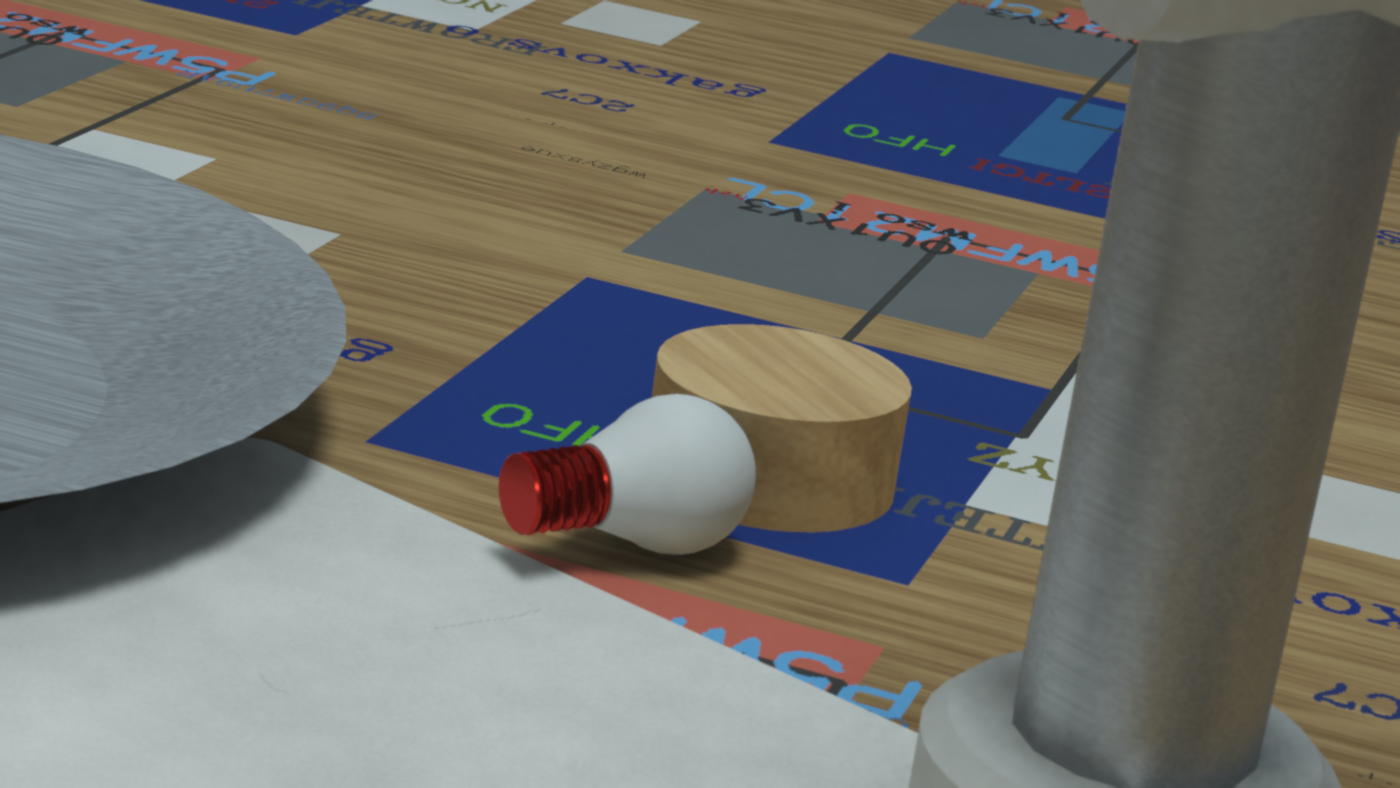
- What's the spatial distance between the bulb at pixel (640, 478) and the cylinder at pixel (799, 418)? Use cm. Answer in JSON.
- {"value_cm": 4.6}
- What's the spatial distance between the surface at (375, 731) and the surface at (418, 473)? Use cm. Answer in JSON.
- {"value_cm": 11.7}
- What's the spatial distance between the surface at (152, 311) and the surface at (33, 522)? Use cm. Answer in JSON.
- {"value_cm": 9.8}
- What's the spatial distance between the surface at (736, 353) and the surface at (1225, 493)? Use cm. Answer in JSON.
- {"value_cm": 21.8}
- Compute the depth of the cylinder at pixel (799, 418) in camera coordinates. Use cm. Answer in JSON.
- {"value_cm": 62.7}
